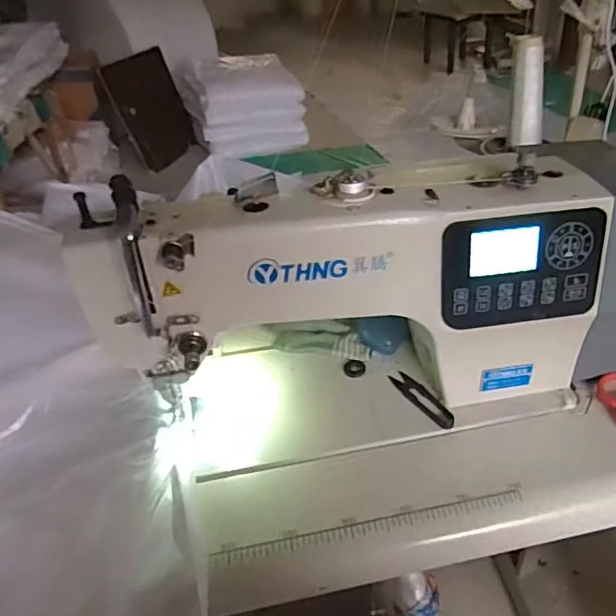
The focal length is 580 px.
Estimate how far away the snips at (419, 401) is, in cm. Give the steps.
Opposite edges: (394, 373), (453, 427)
Physical size: about 8.4 cm
Apparent size = sqrt((453 - 394)^2 + (427 - 373)^2) = 80 px
Distance = focal length * physical size / apparent size = 580 * 8.4 / 80 = 60.9 cm
